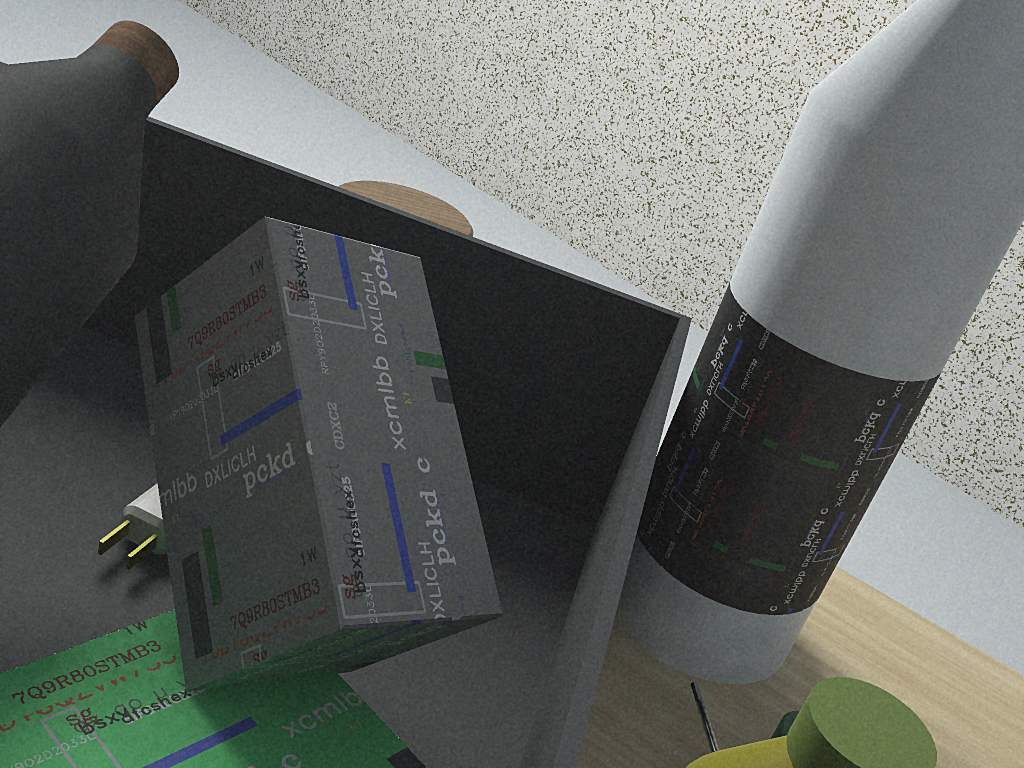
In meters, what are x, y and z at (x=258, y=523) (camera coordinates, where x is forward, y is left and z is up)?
(0.325, 0.072, -0.040)

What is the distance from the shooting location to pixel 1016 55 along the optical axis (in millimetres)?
374

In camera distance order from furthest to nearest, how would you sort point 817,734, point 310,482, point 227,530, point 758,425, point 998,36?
point 758,425 → point 998,36 → point 227,530 → point 310,482 → point 817,734

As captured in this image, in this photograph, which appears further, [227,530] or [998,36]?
[998,36]

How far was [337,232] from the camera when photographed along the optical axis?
0.517m

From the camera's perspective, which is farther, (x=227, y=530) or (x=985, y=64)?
(x=985, y=64)

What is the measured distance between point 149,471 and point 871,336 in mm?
302

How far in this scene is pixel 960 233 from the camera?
38.3 cm

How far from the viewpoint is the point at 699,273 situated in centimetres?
306.0

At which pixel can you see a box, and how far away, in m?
(308, 460), 0.314 m

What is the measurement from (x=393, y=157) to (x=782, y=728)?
10.691 feet

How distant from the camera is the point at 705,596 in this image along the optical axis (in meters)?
0.464

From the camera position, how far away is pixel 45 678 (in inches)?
12.96

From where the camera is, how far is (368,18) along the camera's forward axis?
3705 mm

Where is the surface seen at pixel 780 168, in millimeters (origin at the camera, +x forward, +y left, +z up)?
(421, -99, 80)

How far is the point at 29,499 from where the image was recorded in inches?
17.89

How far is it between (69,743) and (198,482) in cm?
8.1

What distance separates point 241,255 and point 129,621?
15.5 cm
